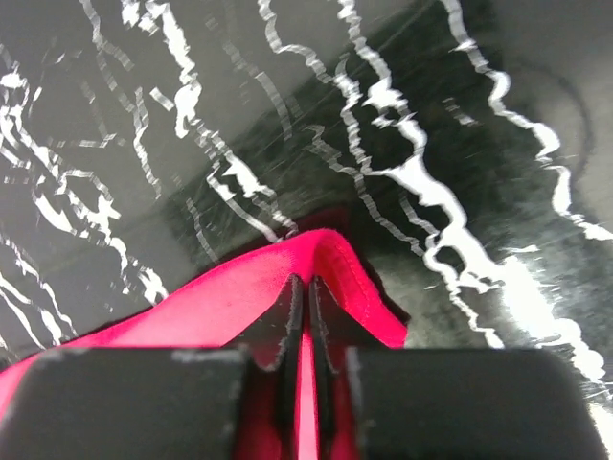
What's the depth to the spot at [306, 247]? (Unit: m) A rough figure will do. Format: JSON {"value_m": 0.15}
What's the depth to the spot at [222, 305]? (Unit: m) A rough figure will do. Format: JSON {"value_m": 0.18}
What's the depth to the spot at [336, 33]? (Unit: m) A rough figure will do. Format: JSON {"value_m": 0.13}
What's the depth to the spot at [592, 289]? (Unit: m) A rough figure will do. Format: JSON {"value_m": 0.13}
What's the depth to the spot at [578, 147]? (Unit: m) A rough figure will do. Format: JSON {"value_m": 0.12}
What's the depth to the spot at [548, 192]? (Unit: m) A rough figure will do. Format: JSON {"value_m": 0.12}
